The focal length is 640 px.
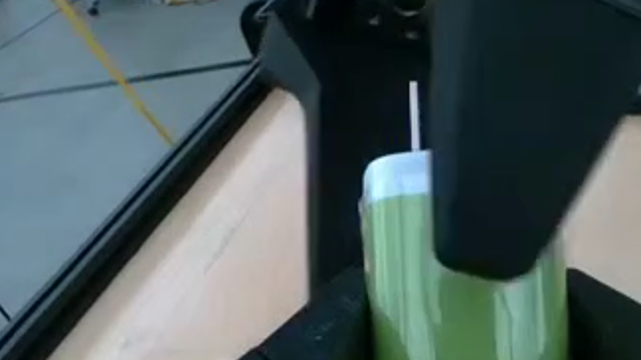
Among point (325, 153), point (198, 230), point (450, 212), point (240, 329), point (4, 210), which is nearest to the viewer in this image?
point (450, 212)

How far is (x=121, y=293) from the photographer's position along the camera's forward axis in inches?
14.39

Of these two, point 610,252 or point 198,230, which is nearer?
point 610,252

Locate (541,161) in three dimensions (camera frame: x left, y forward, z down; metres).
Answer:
(-0.025, 0.071, -0.002)

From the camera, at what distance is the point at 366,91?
0.501ft

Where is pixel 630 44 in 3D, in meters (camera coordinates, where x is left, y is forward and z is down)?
(-0.036, 0.070, -0.016)

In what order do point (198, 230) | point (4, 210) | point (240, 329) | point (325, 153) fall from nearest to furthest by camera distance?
point (325, 153)
point (240, 329)
point (198, 230)
point (4, 210)

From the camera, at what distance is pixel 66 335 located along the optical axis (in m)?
0.354

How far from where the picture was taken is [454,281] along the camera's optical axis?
82 millimetres

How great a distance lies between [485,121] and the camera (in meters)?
0.071

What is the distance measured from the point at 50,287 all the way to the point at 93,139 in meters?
2.753

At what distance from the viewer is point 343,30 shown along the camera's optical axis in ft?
0.526

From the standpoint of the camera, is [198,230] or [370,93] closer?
[370,93]

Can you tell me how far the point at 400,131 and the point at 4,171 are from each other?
3.228 meters

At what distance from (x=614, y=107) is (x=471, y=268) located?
25mm

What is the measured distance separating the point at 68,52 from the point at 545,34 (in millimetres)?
4606

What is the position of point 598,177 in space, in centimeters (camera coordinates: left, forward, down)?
(-13.1, 28.9, -0.1)

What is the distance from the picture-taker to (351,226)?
5.32 inches

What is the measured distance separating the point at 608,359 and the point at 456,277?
0.022 metres

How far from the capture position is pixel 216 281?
341 mm

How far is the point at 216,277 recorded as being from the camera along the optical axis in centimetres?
34.3

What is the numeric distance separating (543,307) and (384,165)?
0.095ft

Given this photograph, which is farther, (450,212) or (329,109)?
(329,109)
